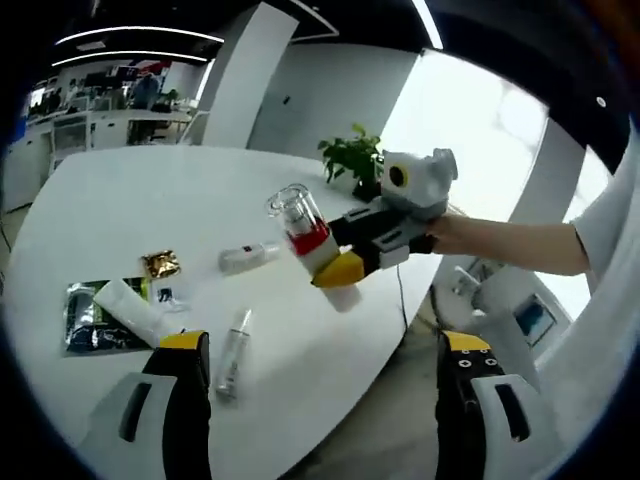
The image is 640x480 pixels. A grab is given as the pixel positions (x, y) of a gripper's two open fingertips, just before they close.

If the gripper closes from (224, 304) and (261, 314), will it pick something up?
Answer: No

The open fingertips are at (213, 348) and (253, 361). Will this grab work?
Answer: Yes

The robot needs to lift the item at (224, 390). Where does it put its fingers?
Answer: [[217, 345], [251, 355]]

